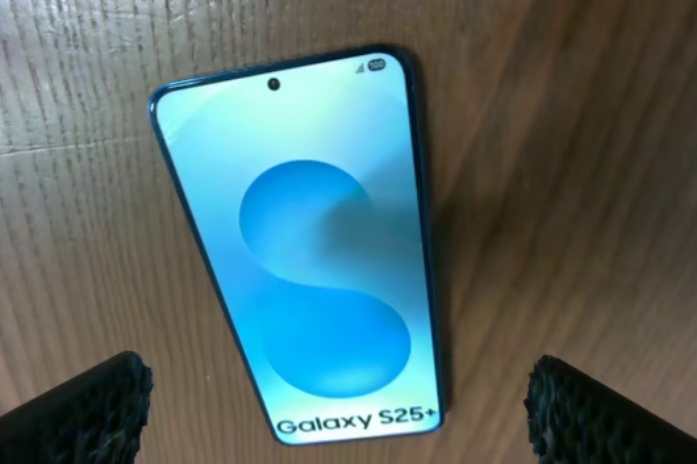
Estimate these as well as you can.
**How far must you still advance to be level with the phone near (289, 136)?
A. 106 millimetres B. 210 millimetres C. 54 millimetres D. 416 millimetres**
C

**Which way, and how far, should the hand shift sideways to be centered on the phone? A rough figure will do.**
14 millimetres left.

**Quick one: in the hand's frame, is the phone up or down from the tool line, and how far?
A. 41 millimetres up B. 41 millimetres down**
A

